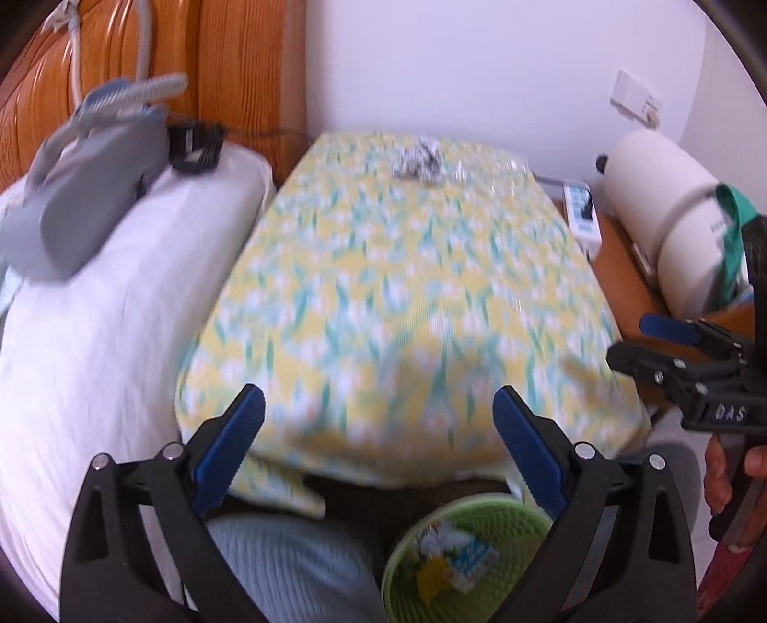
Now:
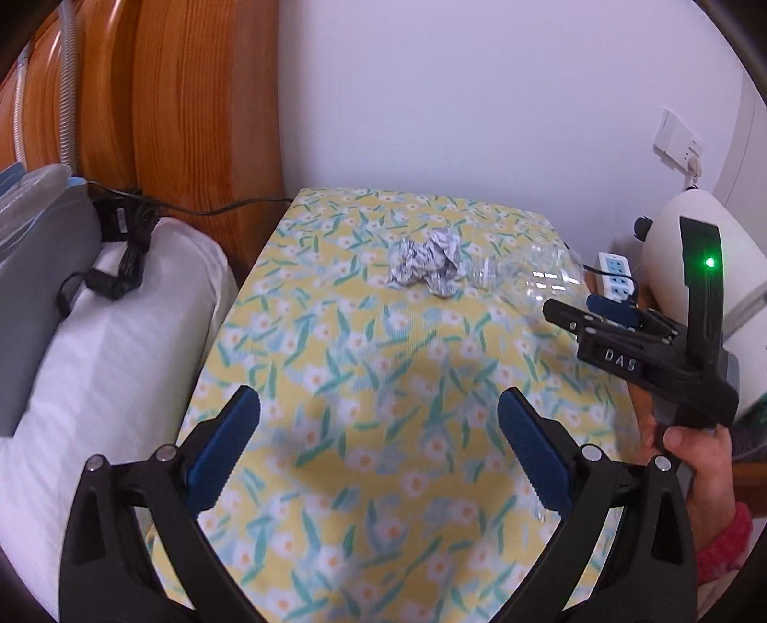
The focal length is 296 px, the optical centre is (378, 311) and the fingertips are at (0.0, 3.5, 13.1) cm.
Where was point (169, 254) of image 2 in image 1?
[234, 157]
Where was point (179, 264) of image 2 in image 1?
[241, 163]
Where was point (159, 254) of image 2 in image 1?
[227, 155]
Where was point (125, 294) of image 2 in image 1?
[204, 173]
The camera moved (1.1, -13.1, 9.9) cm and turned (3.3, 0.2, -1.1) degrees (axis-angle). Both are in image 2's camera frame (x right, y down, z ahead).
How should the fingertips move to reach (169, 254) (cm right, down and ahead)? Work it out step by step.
Same point in image 1: (234, 157)
Lens distortion: too large to triangulate
Estimated depth ≈ 22.3 cm
Right of the camera ≈ -19.6 cm
Down from the camera ≈ -5.4 cm
From the fingertips = (right, down, depth) − fingertips = (-19.6, -5.4, 22.3) − (0.0, 3.5, 13.1) = (-19.6, -8.9, 9.2) cm
Between the fingers? no
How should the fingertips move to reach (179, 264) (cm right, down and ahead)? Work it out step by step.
Same point in image 1: (241, 163)
Lens distortion: too large to triangulate
Estimated depth ≈ 22.8 cm
Right of the camera ≈ -18.6 cm
Down from the camera ≈ -4.4 cm
From the fingertips = (right, down, depth) − fingertips = (-18.6, -4.4, 22.8) − (0.0, 3.5, 13.1) = (-18.6, -7.9, 9.7) cm
Between the fingers? no
